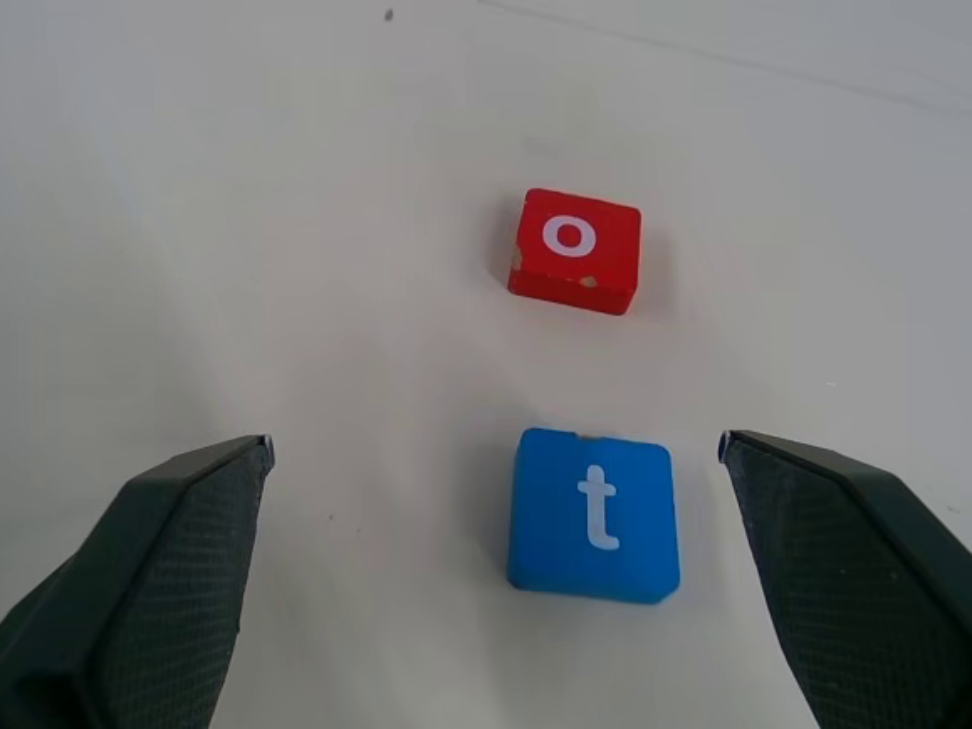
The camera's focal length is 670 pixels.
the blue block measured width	3.1 centimeters
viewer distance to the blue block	12.2 centimeters
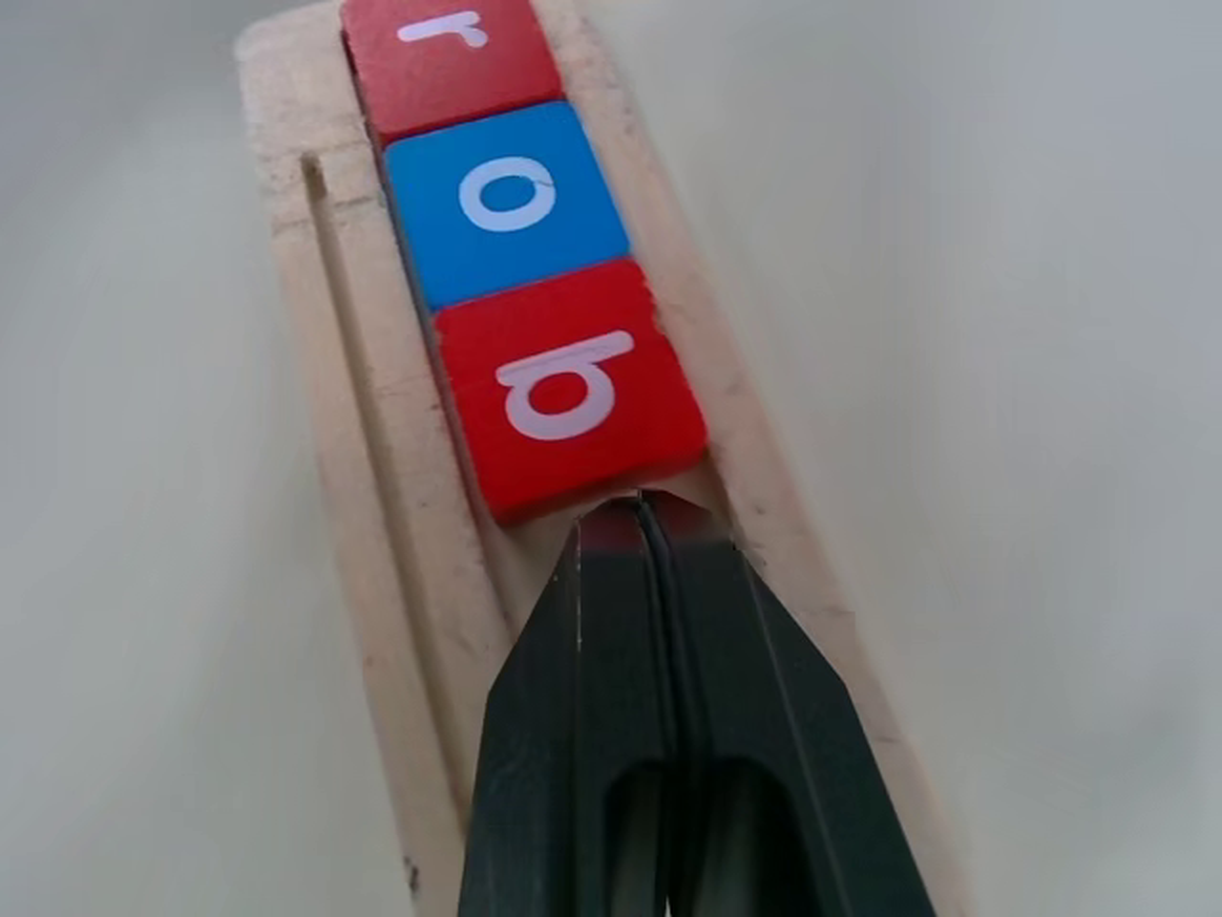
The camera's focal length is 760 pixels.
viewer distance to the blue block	10.6 centimeters
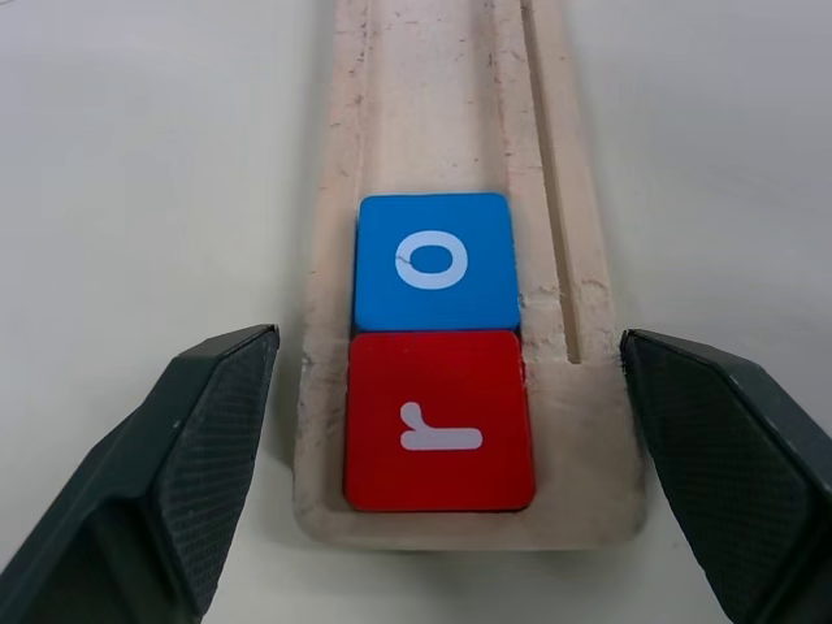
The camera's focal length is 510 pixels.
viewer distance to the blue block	9.6 centimeters
